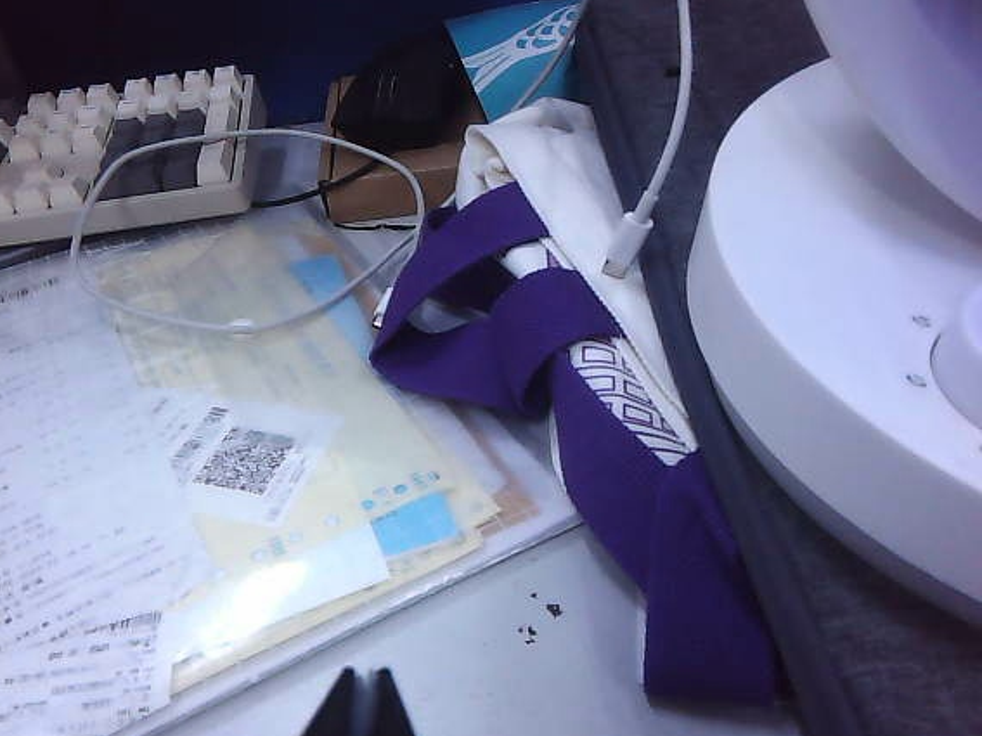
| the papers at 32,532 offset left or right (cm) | 13.5 left |
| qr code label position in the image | 241,461 |
